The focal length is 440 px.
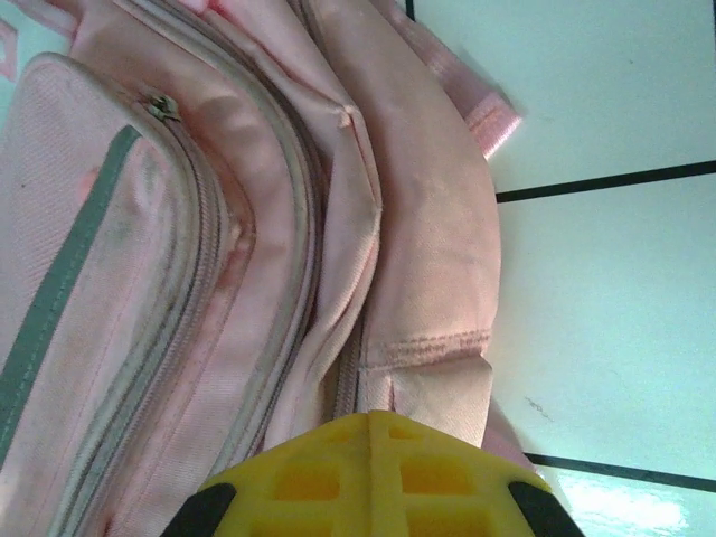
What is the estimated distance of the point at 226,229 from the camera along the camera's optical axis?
0.470 ft

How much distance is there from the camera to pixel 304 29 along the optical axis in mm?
158

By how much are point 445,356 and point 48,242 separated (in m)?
0.17

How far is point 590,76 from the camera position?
0.15 m

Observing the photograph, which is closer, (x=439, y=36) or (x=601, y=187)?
(x=601, y=187)

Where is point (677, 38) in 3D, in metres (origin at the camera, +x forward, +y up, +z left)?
(0.138, 0.074, -0.100)

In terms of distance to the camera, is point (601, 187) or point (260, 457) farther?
point (601, 187)

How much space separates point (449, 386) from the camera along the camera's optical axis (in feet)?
0.45

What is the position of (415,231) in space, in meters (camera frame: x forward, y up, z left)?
(0.139, 0.013, -0.018)

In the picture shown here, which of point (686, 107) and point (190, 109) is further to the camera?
point (190, 109)

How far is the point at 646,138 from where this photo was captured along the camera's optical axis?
14.3 cm

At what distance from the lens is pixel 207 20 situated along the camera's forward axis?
0.17 m

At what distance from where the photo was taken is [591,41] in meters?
0.15

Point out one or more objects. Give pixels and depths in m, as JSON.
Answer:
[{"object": "backpack", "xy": [169, 223], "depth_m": 0.138}]

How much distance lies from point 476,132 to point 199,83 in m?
0.10

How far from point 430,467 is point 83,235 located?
0.15m

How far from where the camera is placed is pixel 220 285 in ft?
0.48

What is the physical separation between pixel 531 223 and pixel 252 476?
0.444ft
